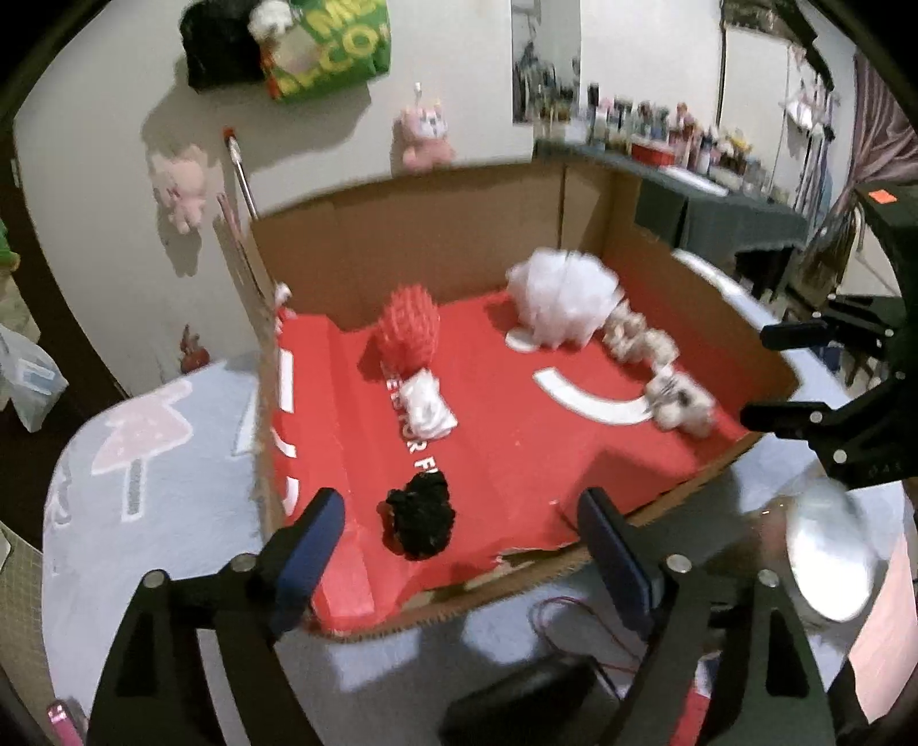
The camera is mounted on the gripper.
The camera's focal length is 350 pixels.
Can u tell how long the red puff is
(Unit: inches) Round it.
close to 3 in
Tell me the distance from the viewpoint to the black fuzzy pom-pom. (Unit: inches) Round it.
Roughly 7 in from the viewpoint.
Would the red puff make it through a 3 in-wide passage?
yes
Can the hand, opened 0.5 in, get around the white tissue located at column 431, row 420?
no
